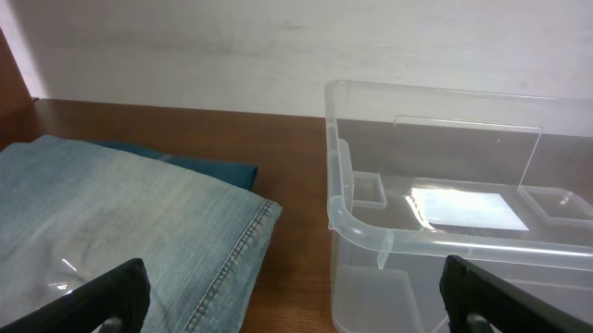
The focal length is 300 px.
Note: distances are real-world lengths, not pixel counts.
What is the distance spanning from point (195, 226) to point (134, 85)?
0.496 m

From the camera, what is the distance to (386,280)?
0.630ft

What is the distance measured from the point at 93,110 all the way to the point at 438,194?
64.2cm

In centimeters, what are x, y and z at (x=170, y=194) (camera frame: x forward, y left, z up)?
(26.1, 10.9, -2.4)

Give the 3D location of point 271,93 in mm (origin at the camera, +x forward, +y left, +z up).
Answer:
(612, 52, 149)

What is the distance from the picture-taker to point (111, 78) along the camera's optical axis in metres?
0.604

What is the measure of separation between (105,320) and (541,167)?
1.687 feet

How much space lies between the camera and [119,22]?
550 mm

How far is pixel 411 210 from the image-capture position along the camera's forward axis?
15.14 inches

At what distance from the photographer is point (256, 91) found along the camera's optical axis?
2.003 ft

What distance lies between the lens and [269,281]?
0.286 m

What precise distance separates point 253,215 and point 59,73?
0.603m

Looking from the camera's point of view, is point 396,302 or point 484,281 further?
point 396,302

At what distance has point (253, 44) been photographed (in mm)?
564

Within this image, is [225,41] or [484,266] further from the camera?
[225,41]

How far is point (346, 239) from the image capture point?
16.9cm

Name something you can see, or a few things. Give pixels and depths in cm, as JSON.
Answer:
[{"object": "jeans", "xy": [121, 232], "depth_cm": 22.9}]

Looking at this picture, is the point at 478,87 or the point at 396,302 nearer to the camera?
the point at 396,302
